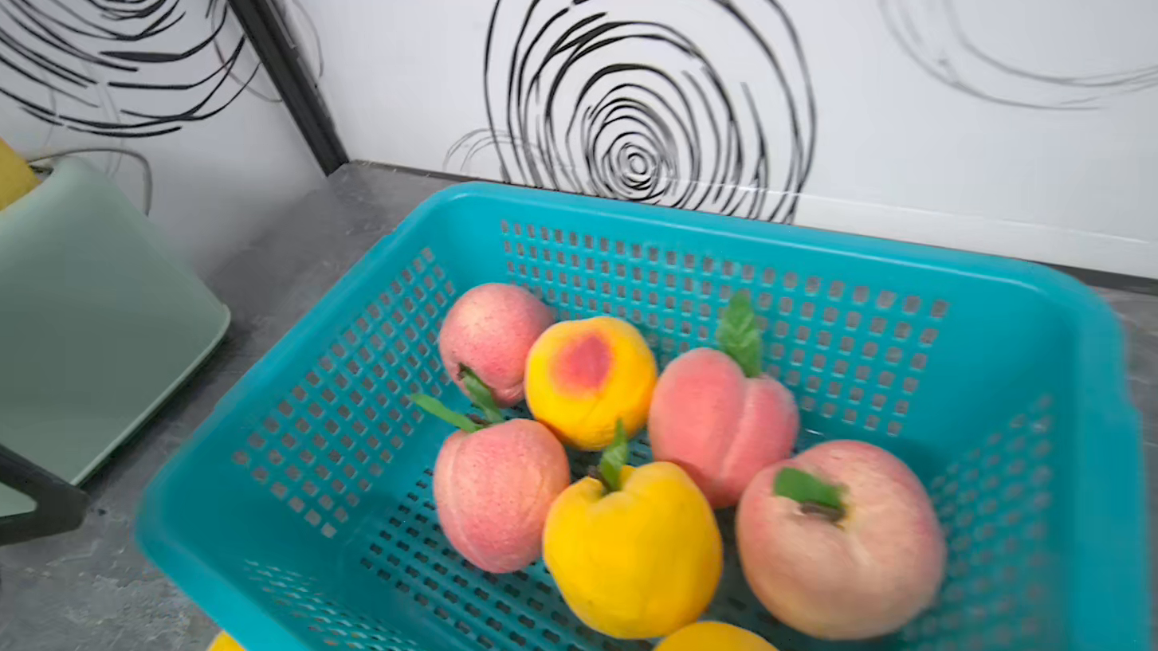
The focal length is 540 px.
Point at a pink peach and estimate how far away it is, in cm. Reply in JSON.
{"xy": [843, 575], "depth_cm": 20.1}
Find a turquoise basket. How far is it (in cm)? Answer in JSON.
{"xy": [950, 356], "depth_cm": 24.5}
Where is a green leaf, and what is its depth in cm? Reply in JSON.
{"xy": [737, 339], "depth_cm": 26.2}
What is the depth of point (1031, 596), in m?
0.164
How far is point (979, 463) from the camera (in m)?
0.228
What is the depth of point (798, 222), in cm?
45.3
